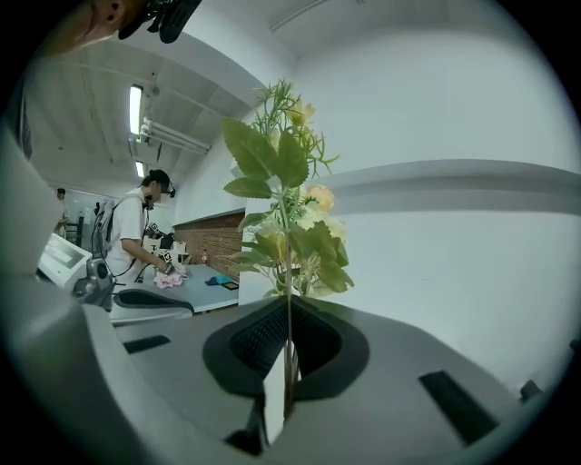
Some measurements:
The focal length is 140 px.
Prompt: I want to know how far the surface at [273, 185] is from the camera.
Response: That's 113 millimeters.

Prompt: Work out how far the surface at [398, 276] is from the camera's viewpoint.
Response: Close to 243 millimeters.

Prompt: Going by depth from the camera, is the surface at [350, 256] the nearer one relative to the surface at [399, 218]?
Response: No.

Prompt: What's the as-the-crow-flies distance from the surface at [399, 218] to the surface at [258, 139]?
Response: Best guess: 314 millimeters.

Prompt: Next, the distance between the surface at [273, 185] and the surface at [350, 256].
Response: Straight line: 298 millimeters.

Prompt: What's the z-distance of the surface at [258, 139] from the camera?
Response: 98 millimeters.

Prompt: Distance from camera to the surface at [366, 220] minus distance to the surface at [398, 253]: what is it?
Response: The surface at [366, 220] is farther by 68 millimeters.

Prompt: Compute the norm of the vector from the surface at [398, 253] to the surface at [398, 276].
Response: Close to 49 millimeters.

